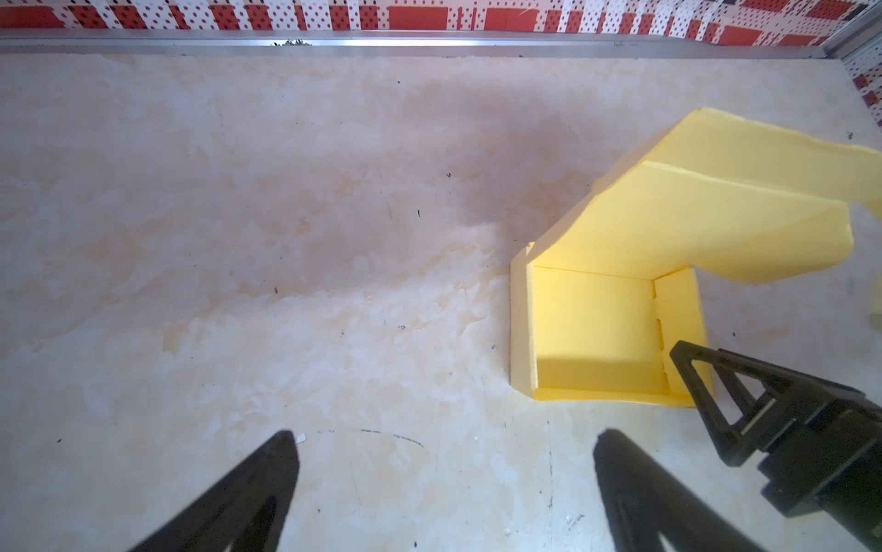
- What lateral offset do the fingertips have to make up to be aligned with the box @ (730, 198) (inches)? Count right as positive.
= +5.5
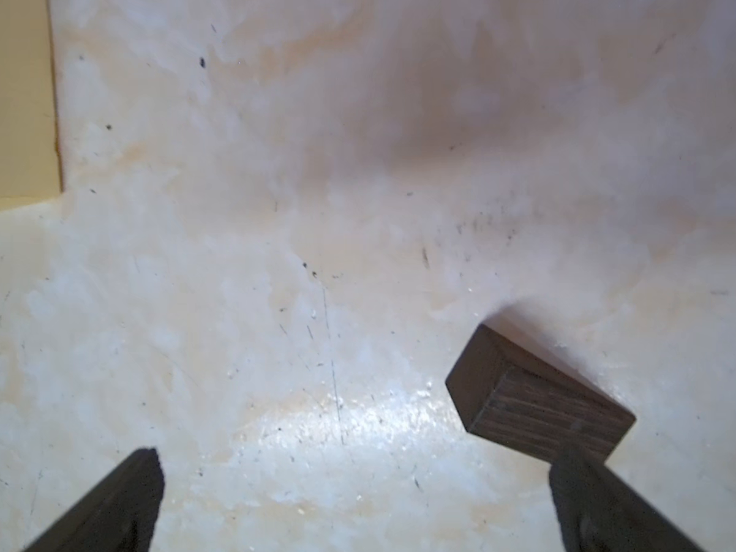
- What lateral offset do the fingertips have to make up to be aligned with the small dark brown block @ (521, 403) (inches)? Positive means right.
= +2.4
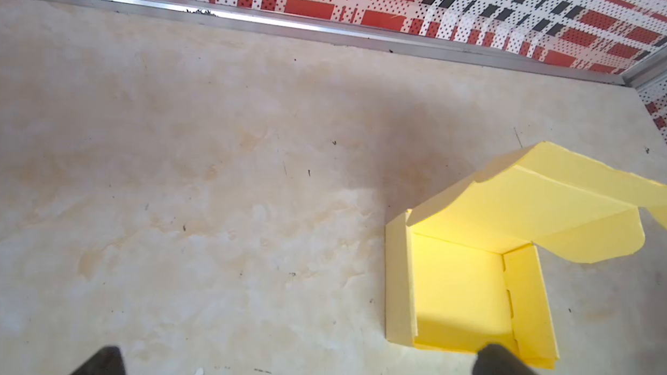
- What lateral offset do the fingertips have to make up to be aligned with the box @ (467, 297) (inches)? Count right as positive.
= +6.8
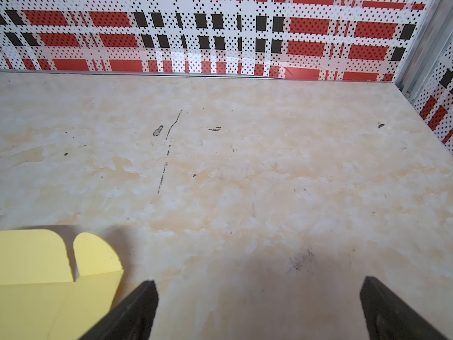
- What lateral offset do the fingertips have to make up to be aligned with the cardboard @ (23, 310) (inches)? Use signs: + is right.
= -6.5
